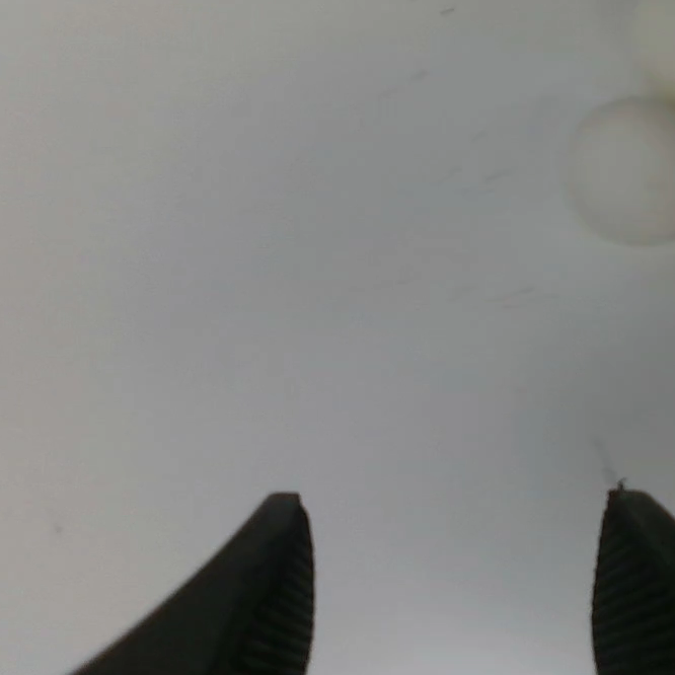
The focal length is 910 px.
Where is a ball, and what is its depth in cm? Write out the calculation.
Position in the image: (639, 161)
Edges: (638, 98), (638, 244)
Apparent span = 244 - 98 = 146 px
True span ≈ 3.9 cm
Distance from the camera = focal length · true span / apparent span = 910 · 3.9 / 146 = 24.3 cm
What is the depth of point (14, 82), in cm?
33.3
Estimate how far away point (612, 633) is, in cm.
10.9
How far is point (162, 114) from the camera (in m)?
0.315
